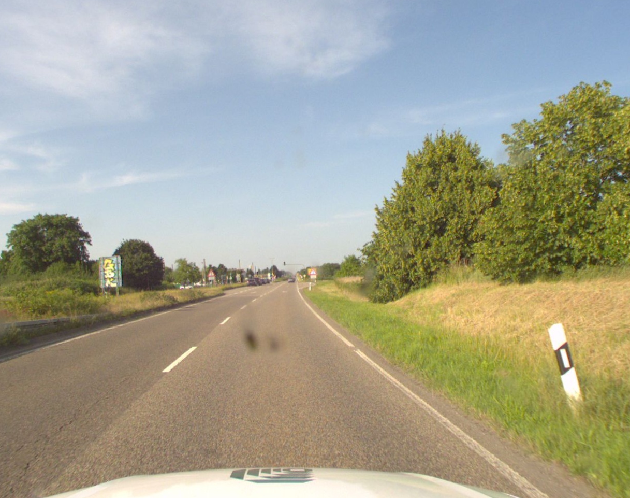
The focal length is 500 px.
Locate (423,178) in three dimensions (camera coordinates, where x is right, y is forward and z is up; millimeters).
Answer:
(5349, 26546, 3511)

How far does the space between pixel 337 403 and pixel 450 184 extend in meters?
21.9

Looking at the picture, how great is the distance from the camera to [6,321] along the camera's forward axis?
11939 mm

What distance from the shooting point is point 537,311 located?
10.4 m

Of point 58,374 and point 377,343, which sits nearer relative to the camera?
point 58,374

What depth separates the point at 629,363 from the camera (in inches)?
248

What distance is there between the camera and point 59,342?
12015 millimetres

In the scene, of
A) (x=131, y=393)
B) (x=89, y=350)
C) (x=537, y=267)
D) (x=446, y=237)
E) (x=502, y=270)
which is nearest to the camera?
(x=131, y=393)

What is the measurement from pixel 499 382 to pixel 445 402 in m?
0.69

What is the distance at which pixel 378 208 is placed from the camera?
29.1 metres

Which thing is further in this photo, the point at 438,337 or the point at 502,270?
the point at 502,270

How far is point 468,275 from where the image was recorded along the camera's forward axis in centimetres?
2046

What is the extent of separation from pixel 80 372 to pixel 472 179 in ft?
73.1

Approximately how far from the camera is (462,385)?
21.1ft

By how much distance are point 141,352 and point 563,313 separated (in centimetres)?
819

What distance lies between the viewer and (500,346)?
8762mm

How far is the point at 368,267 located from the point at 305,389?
2262cm

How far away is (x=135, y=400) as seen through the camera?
6018mm

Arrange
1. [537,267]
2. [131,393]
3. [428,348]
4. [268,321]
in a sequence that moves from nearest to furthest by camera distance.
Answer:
[131,393] < [428,348] < [537,267] < [268,321]

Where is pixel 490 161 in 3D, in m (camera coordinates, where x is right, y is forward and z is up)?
(8.74, 26.90, 4.29)

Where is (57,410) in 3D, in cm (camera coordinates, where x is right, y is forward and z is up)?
(-303, 551, -186)

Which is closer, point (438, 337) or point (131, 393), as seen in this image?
point (131, 393)

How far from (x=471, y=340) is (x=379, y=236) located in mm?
18869
